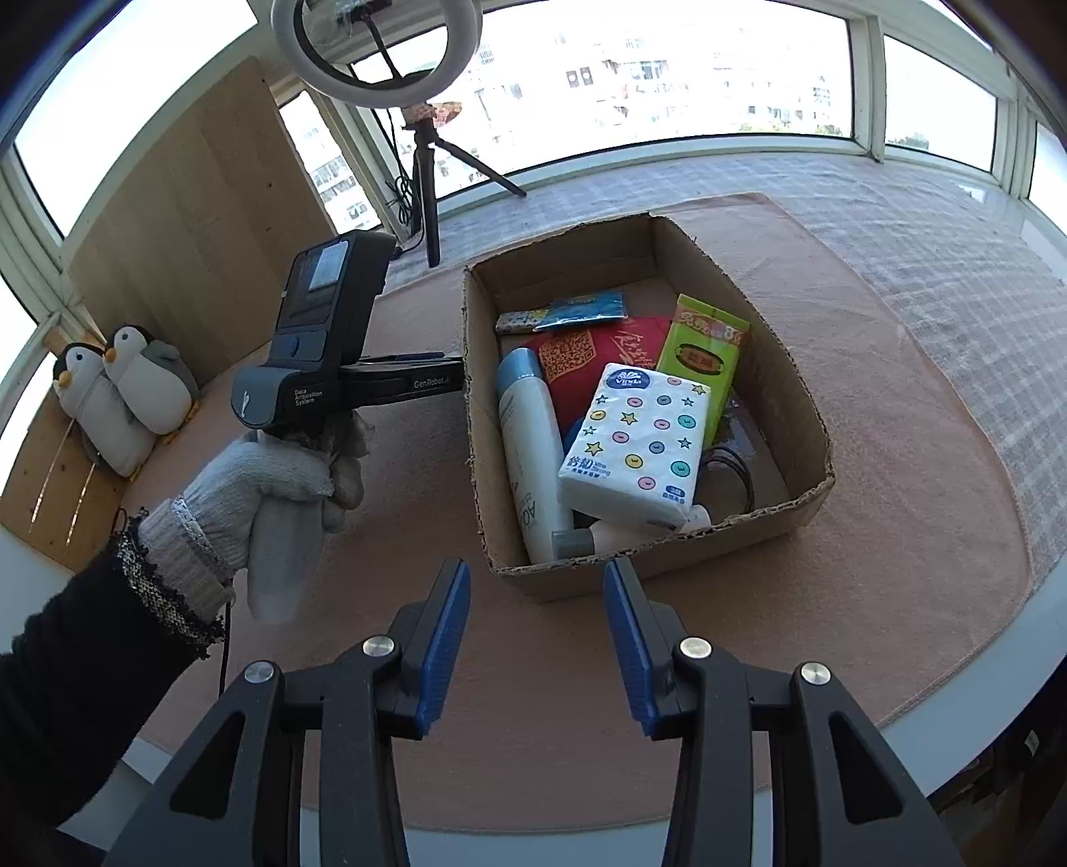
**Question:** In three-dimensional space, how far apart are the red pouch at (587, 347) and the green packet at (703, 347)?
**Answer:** 7.0 cm.

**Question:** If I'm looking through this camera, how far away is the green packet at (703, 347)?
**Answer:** 21.1 cm.

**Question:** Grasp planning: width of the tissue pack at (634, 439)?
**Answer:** 5.3 cm.

